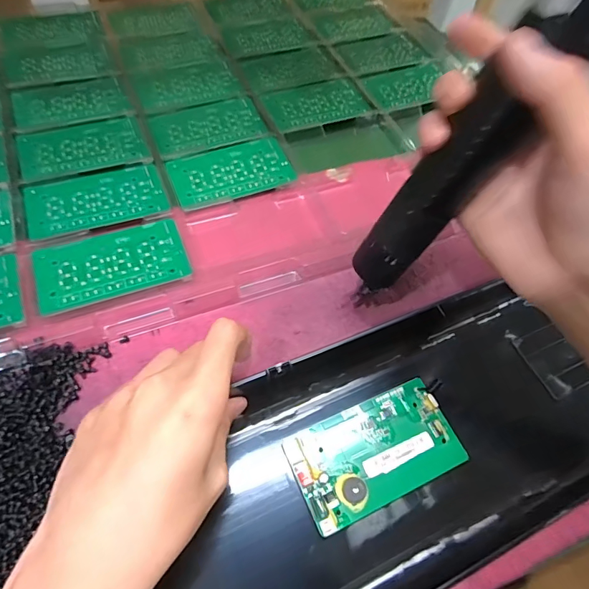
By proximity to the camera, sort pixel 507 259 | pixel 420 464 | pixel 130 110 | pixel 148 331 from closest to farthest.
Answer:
pixel 507 259 < pixel 420 464 < pixel 148 331 < pixel 130 110

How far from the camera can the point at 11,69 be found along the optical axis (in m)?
0.44

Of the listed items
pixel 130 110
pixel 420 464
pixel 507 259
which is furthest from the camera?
pixel 130 110

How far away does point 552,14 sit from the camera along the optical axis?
0.573 ft

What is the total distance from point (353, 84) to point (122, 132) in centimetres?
24.9

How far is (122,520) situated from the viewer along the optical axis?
178 mm

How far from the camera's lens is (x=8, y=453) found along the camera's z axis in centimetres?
25.5

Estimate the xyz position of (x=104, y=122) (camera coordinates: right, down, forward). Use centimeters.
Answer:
(-18.0, -16.3, 41.3)

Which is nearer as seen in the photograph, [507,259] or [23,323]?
[507,259]

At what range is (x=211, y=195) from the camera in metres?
0.38

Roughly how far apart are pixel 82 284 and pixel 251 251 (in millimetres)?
127

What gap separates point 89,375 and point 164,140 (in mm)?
232

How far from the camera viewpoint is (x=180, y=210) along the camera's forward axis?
0.36 meters

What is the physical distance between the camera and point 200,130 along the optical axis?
422mm

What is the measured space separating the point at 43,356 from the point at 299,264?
0.20 m

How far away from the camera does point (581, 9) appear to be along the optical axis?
0.555 ft

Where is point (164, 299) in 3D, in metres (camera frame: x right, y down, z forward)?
(-0.096, 0.003, 0.322)

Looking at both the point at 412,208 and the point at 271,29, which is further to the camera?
the point at 271,29

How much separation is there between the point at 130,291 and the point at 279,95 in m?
0.27

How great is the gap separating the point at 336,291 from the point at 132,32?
15.64 inches

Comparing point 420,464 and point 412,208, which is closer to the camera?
point 412,208

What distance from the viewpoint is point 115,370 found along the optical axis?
0.30 metres

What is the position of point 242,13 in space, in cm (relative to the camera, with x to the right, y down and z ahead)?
(-6.4, -34.8, 53.8)
